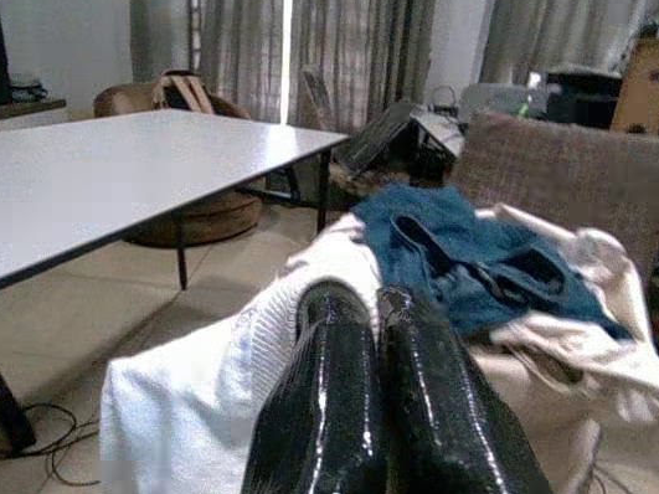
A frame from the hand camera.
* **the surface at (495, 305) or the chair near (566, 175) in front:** The surface at (495, 305).
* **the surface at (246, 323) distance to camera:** 0.114 m.
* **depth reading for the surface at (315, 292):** 0.103 m.
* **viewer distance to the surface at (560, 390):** 0.468 m.
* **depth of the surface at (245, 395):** 0.114 m.
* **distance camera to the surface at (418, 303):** 0.089 m.
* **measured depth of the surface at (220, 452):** 0.112 m.
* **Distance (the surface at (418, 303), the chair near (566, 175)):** 0.855 m.
